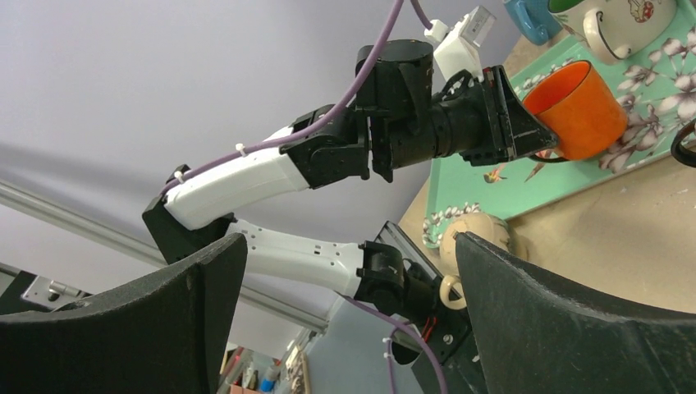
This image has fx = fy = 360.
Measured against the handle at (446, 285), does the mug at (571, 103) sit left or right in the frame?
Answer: Right.
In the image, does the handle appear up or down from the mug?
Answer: Down.
